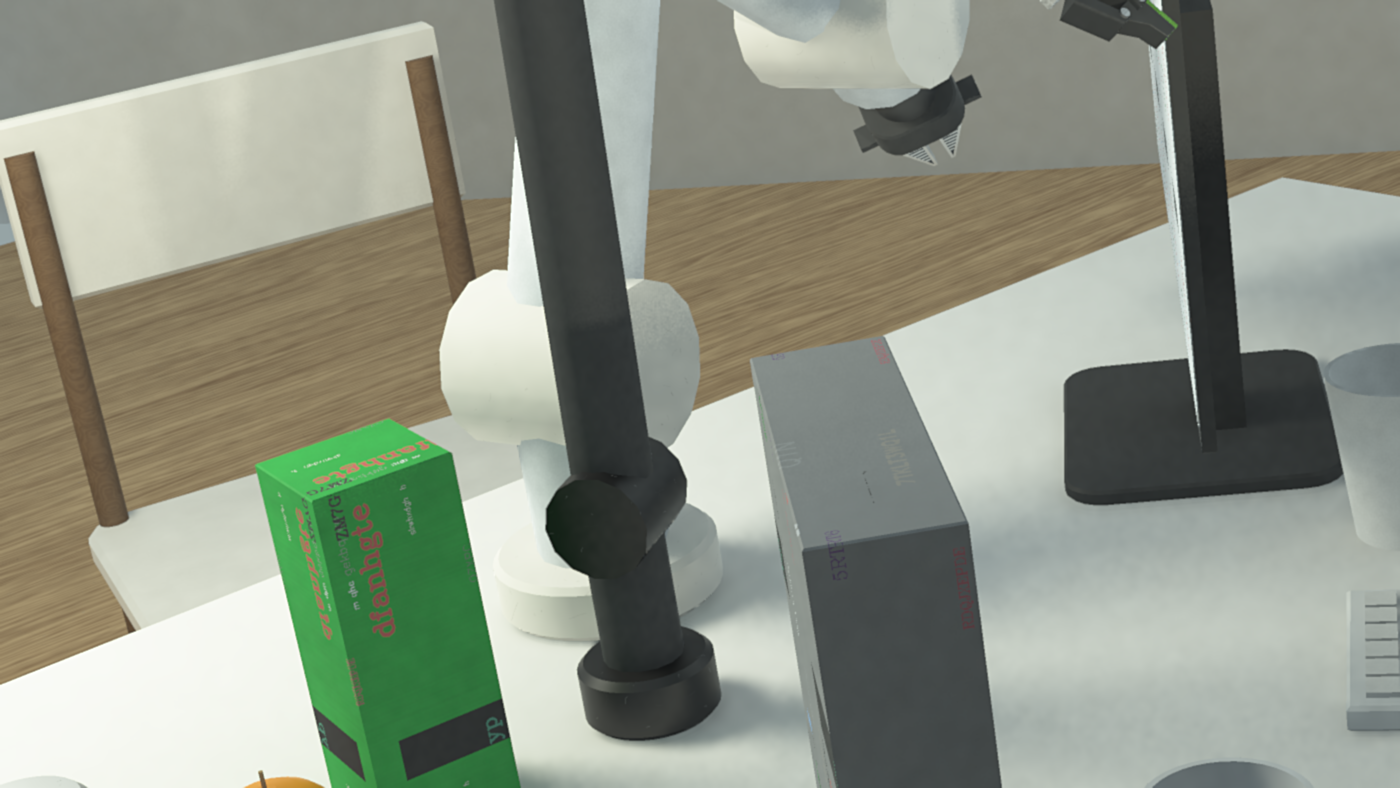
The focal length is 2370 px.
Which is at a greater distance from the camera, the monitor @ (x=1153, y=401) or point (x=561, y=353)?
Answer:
The monitor @ (x=1153, y=401) is deeper.
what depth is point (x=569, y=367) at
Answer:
It's about 1.2 m away.
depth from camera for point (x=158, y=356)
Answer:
Maybe 4.3 m.
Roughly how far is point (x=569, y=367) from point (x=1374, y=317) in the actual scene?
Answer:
Just about 0.7 m.
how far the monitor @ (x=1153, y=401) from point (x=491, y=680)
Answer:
Best guess: 0.6 m.
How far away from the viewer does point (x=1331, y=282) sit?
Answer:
Around 1.8 m.
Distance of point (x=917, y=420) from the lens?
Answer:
Around 0.8 m.
